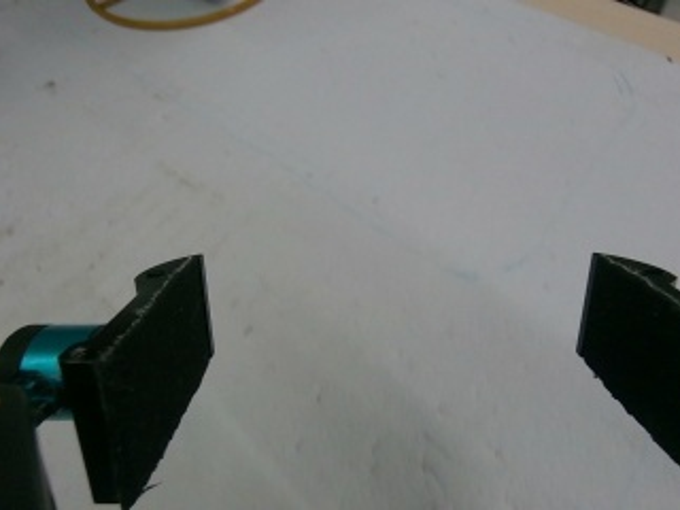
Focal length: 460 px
**Identify whichever of the point at (553, 71) and the point at (137, 334) lies farther from the camera.**
The point at (553, 71) is further.

**Please estimate how far the point at (551, 115) lies from the point at (377, 120).**
It comes to 3.7 inches.

**Depth to the point at (551, 115), please.**
Its depth is about 9.7 inches.

**I want to know how far the point at (11, 368) is from the point at (355, 145).**
I get 7.8 inches.

**I'm trying to tell which is farther from the camera, the point at (377, 120) or the point at (11, 368).**
My answer is the point at (377, 120).

**between the point at (355, 145) and the point at (11, 377) which is further from camera**
The point at (355, 145) is farther.

